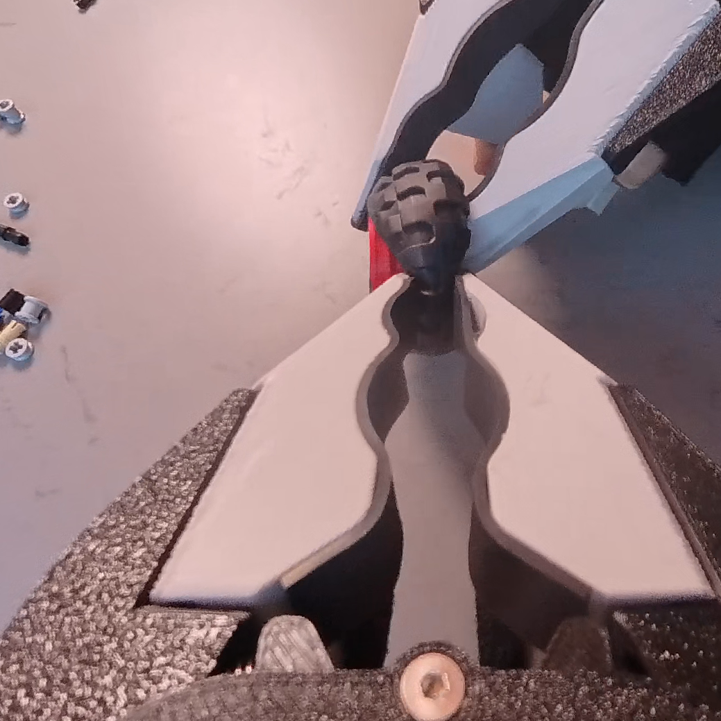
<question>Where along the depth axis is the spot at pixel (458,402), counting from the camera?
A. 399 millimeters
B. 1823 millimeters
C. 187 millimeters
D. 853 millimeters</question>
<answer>C.</answer>
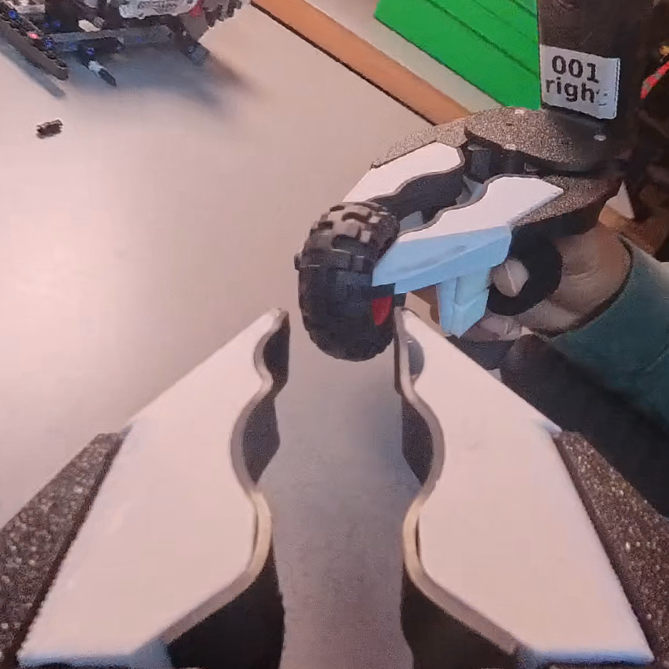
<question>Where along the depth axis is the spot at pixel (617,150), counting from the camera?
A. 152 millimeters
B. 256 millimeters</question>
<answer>B.</answer>
